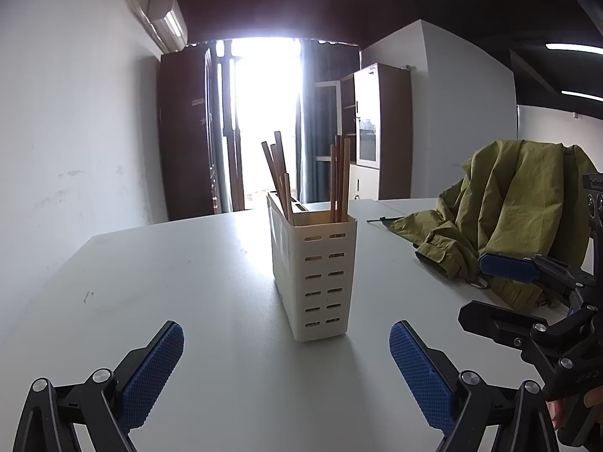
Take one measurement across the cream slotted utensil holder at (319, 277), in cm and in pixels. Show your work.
Physical span ≈ 16.9 cm
Edge pixels: (312, 212), (315, 340)
Apparent span = √((315 − 312)² + (340 − 212)²) = 128 px
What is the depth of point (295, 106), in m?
2.95
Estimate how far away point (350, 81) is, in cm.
238.2
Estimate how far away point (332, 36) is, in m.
2.36
